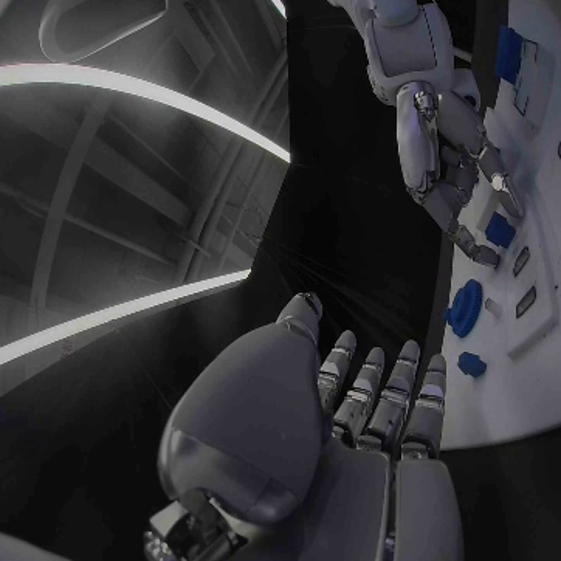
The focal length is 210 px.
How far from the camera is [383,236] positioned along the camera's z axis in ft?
3.902

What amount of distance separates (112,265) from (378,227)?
2427mm

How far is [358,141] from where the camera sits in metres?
1.270

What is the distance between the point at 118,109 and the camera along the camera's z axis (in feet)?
4.600

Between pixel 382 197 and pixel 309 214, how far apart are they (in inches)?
19.97

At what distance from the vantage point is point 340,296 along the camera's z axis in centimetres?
117.6

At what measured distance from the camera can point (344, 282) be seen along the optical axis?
4.013ft

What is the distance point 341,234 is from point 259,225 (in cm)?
227.2

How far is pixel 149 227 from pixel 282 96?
2.375 meters

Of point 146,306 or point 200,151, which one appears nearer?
point 146,306

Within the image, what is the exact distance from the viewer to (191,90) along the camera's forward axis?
6.225 feet

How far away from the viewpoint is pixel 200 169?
242.3cm

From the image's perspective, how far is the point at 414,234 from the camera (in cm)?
108.9

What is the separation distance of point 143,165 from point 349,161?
193.7 centimetres

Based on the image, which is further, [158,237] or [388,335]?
[158,237]

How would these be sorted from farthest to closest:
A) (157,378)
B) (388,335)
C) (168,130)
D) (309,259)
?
(168,130) > (309,259) > (388,335) > (157,378)

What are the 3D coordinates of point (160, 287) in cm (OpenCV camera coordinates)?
(-147.2, 4.5, 237.6)

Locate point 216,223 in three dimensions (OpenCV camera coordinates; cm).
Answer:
(-79.6, -57.2, 256.5)

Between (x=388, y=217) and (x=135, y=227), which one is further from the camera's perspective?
(x=135, y=227)

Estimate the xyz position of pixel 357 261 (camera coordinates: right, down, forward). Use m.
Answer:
(0.455, -0.097, 1.224)

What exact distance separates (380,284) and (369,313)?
6.09 inches

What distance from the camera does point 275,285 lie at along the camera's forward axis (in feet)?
4.454

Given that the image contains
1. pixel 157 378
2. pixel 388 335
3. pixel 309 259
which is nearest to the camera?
pixel 157 378
